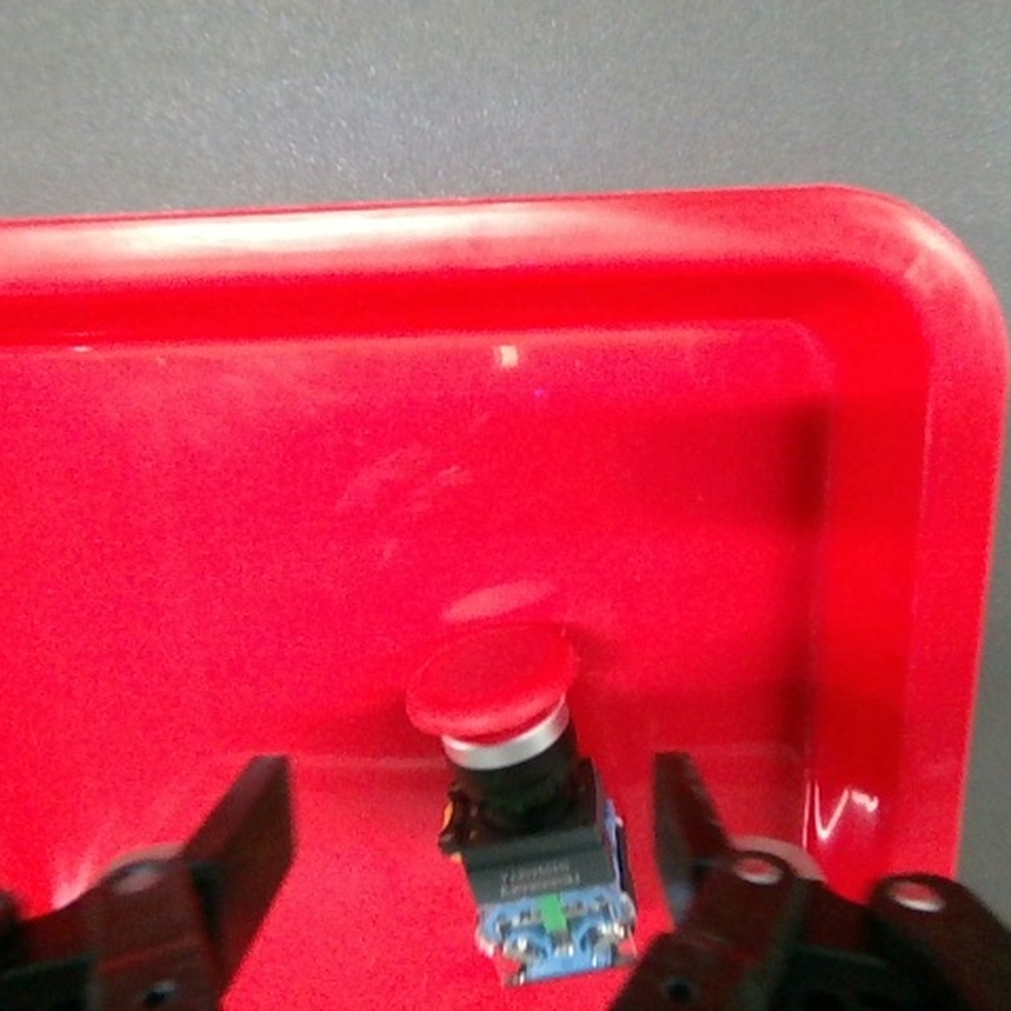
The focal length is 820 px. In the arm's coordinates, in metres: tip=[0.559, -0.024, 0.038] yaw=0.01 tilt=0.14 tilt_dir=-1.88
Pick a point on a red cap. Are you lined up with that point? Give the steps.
Red cap: pixel (491, 679)
Spot straight below the gripper: (477, 797)
Offset right in the image ≈ 0.003 m
Offset up in the image ≈ 0.023 m
Image right, in the arm's axes = (cos(yaw), sin(yaw)) = (cos(0.01), sin(0.01)) = (1.000, 0.010)
Image up, in the arm's axes = (-sin(yaw), cos(yaw)) = (-0.010, 1.000)
Move = offset right × image right + offset up × image up = 0.003 × (1.000, 0.010) + 0.023 × (-0.010, 1.000) = (0.003, 0.023) m
Goal = tip + move = (0.559, -0.024) + (0.003, 0.023) = (0.562, -0.001) m
Length of the move = √(0.003² + 0.023²) = 0.023 m
Lined up (within 0.02 m)? 0.023 ≥ 0.02, so no
